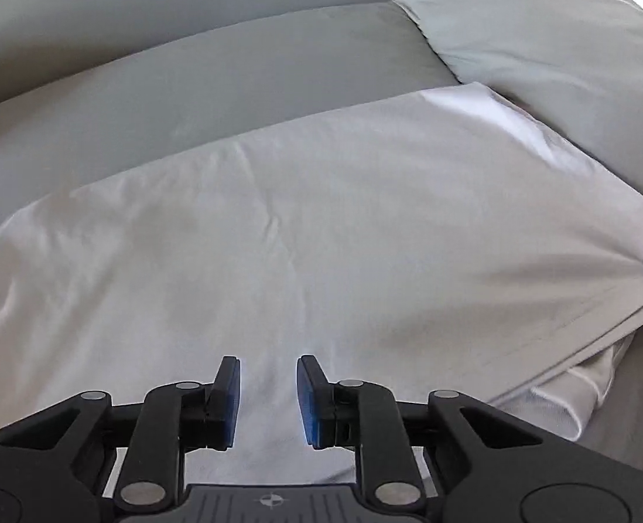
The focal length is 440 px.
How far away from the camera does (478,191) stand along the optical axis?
274 millimetres

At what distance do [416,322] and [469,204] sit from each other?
0.327ft

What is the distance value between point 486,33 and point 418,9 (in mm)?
126

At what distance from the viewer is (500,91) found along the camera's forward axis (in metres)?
0.388

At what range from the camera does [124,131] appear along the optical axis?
0.368 meters

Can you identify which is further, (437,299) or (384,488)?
(437,299)

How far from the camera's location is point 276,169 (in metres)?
0.293

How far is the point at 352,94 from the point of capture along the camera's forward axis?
0.382m

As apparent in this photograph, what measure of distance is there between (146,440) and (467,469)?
0.191 feet

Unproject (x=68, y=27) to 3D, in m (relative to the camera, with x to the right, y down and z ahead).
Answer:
(-0.336, -0.325, 0.462)

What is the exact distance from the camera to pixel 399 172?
28.8 cm

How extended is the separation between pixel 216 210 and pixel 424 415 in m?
0.208

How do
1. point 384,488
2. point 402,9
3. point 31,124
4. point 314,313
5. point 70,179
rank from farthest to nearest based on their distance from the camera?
point 402,9
point 31,124
point 70,179
point 314,313
point 384,488

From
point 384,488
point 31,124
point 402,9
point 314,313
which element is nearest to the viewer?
point 384,488

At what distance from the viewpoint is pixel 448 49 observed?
1.470ft

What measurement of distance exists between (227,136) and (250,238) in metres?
0.138

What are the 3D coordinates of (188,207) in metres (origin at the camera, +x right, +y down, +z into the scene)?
(-0.085, -0.035, 0.271)

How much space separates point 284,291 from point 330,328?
0.033 metres

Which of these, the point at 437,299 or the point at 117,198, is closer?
the point at 437,299

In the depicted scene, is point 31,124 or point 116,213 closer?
point 116,213

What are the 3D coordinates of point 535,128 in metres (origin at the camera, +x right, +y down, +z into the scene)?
(0.179, -0.109, 0.320)

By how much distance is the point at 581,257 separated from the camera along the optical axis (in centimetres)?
23.4

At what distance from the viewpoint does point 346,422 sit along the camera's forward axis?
9.9 centimetres
